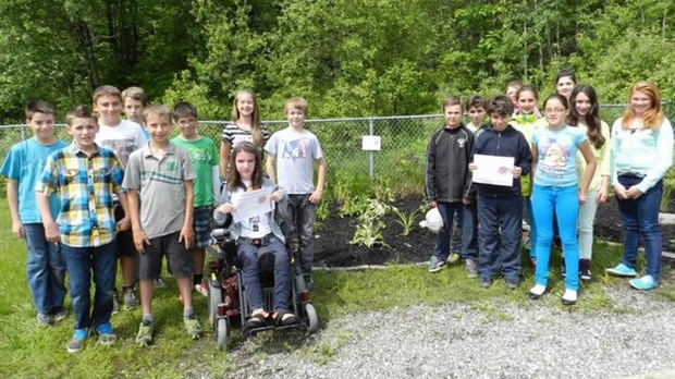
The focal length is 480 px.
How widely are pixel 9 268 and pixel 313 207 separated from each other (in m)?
3.60

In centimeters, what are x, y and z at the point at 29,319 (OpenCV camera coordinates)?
(-273, 116, 423)

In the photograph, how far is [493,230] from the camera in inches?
182

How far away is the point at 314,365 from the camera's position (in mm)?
3463

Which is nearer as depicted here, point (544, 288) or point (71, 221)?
point (71, 221)

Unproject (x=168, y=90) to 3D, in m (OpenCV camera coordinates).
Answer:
(-4.94, -2.88, 13.91)

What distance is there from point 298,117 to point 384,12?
9.00 m

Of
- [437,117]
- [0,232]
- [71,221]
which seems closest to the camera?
[71,221]

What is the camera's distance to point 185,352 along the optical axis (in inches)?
146

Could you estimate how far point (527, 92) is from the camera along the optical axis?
16.0 ft

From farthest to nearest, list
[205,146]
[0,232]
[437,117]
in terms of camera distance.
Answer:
[437,117] → [0,232] → [205,146]

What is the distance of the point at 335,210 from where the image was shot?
7523 mm

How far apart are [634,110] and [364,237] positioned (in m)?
3.13

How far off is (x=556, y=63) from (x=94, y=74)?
17.5 m

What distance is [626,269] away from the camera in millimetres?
4805

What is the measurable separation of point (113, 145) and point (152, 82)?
1774cm

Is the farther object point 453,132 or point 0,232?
point 0,232

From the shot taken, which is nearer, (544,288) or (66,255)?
(66,255)

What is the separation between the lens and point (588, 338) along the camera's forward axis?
145 inches

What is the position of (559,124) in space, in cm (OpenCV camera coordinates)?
(198, -58, 426)

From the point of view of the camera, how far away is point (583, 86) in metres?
4.53

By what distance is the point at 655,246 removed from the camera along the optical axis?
4496 mm

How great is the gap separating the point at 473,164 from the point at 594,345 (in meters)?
1.83
